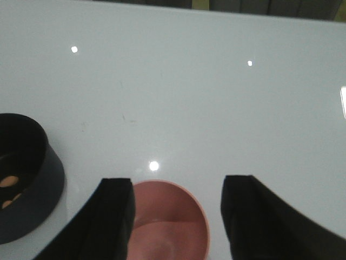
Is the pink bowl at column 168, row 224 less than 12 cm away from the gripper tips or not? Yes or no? no
